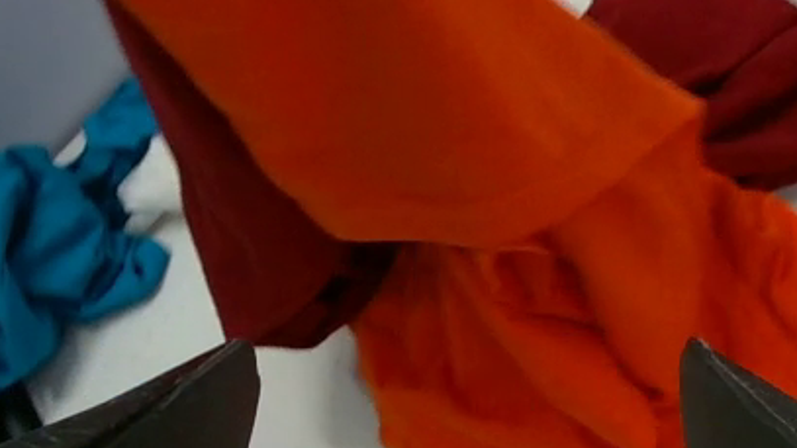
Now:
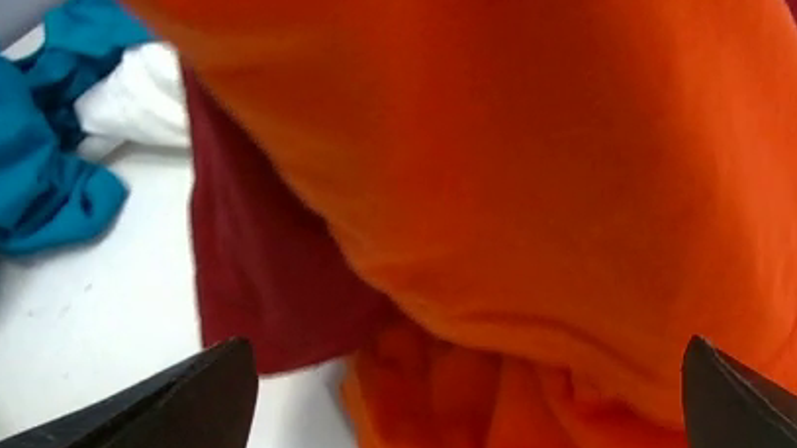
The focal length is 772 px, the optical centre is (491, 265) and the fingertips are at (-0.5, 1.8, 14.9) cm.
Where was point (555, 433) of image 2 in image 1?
[498, 350]
